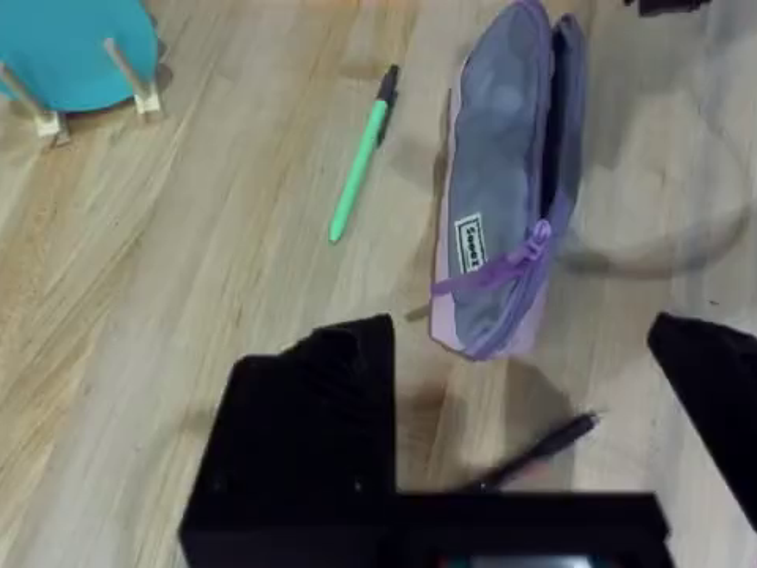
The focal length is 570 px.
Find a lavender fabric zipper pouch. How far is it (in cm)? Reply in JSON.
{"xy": [503, 188], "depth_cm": 32.4}
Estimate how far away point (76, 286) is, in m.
0.380
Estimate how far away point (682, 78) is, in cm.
45.2
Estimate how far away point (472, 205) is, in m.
0.342
